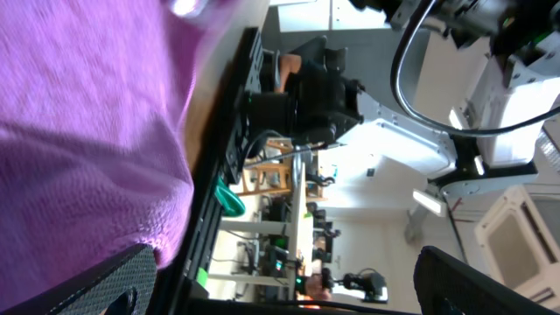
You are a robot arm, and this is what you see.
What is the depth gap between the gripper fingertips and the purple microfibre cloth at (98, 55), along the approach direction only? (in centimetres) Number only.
10.8
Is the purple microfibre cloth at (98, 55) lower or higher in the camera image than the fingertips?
higher
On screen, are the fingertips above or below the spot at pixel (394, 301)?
above
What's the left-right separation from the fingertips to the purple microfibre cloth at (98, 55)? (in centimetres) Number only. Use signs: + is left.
11.0
